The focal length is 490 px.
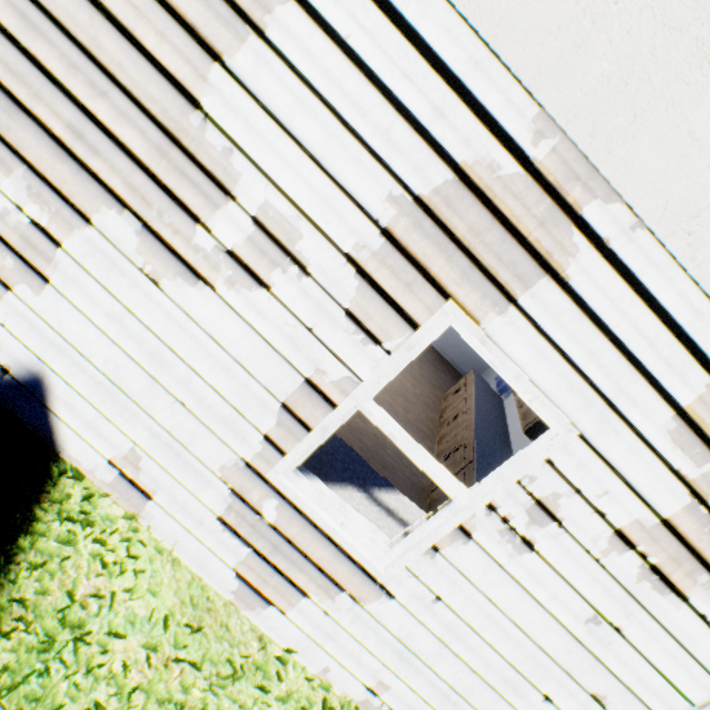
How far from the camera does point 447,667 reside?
10.7 feet

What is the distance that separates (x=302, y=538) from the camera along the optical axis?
3.23m

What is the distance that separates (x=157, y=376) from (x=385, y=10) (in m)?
2.33

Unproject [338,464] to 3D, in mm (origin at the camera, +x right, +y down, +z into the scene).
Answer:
(-121, 867, 3893)

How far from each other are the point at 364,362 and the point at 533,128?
1.46 meters

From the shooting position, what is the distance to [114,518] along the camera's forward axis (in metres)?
3.34

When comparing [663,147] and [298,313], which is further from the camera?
[298,313]

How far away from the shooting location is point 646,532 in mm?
2699

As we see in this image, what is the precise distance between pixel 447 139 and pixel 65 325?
8.15 ft

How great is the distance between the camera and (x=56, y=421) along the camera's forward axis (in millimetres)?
3389

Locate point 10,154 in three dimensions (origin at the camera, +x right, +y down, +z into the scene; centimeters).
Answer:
(-188, -110, 295)

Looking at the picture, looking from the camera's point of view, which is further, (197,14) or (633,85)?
(197,14)

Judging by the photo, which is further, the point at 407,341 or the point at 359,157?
the point at 407,341

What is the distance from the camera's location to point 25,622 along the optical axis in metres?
2.61

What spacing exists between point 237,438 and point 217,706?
1591mm

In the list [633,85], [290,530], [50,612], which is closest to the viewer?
[633,85]

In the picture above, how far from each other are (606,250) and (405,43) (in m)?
1.38

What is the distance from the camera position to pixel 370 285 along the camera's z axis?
2.68 m

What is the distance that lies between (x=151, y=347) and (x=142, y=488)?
1002 millimetres

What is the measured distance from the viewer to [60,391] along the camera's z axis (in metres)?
3.32

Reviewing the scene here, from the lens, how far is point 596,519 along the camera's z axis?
9.01 feet

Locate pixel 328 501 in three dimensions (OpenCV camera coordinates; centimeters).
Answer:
(-17, 99, 333)

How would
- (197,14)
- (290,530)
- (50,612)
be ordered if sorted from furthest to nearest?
1. (290,530)
2. (50,612)
3. (197,14)
